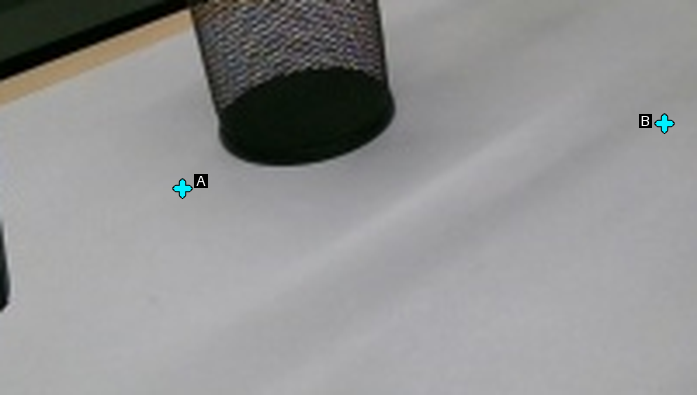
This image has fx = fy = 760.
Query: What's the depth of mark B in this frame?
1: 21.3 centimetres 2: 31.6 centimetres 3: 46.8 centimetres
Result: 2
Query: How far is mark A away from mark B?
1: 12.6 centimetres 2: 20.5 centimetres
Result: 2
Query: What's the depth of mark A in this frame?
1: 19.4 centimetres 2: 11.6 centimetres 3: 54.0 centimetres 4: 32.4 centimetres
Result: 4
